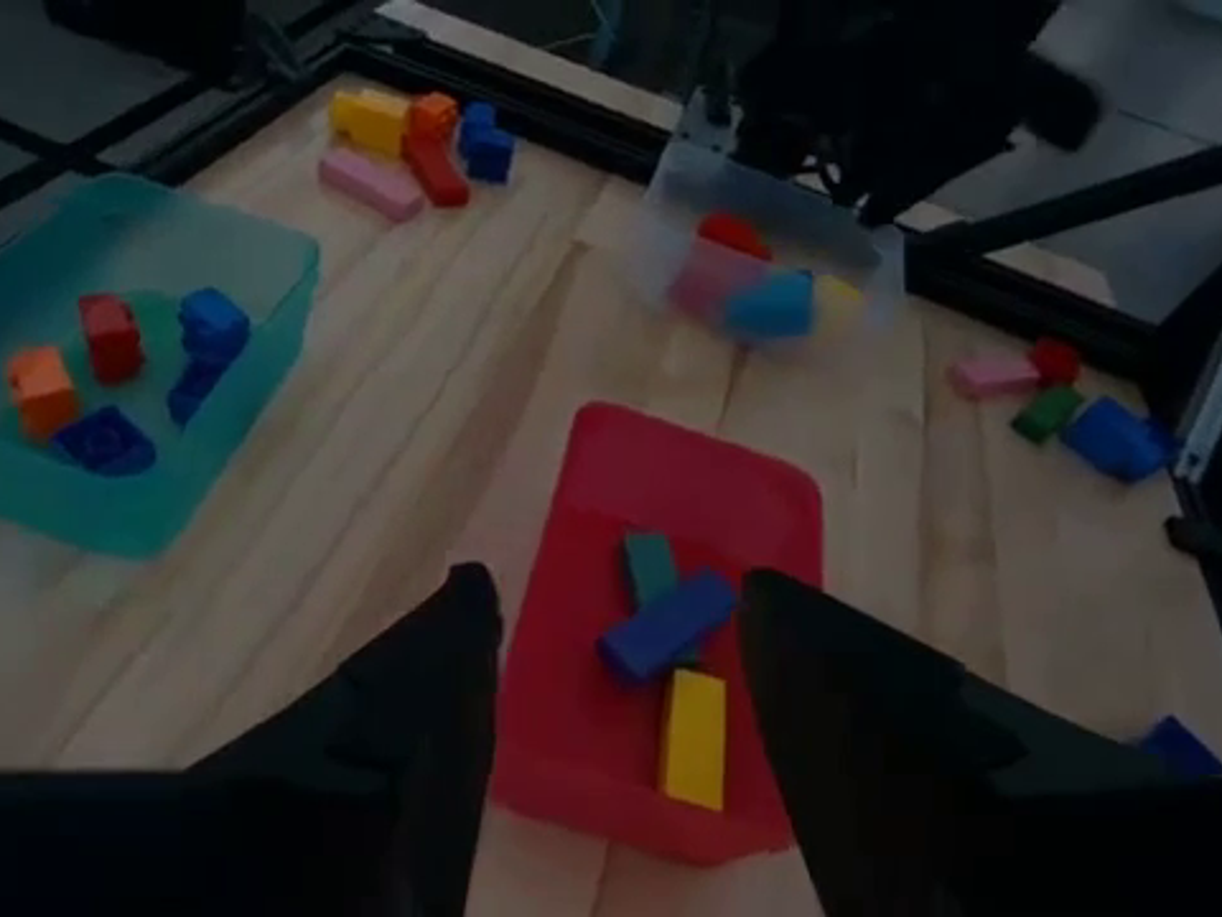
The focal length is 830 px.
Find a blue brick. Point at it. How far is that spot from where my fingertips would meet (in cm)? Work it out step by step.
Where the fingertips would meet: at (629, 610), depth ≈ 11.0 cm
Blue brick: at (663, 632), depth ≈ 37.3 cm
Forward = object depth − fingertip depth = 37.3 − 11.0 = 26.3 cm
Right of the fingertips ≈ 4.0 cm
Down from the fingertips ≈ 5.6 cm
Straight-line distance = √(forward² + right² + down²) = √(26.3² + 4.0² + 5.6²) = 27.2 cm
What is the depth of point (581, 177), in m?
0.676
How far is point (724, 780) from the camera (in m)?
0.345
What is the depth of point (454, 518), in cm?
41.9
